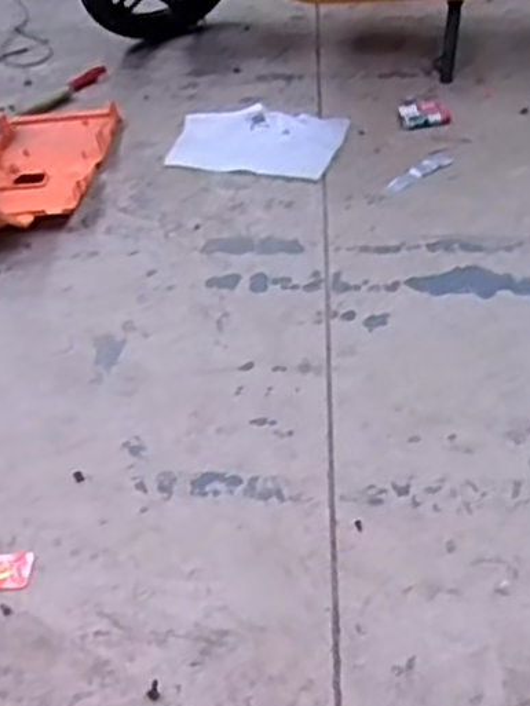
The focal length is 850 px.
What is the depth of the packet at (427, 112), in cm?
171.3
